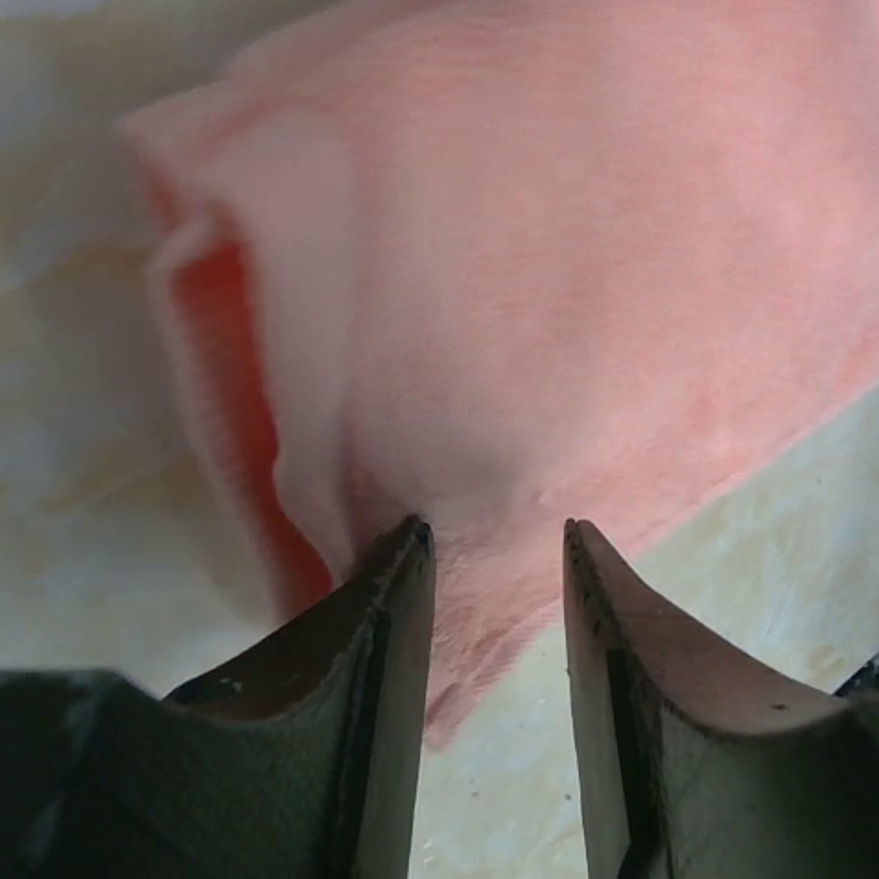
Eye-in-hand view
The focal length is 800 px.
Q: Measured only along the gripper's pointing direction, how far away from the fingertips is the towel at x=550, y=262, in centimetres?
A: Around 3.9 centimetres.
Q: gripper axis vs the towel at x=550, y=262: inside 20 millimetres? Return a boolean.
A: False
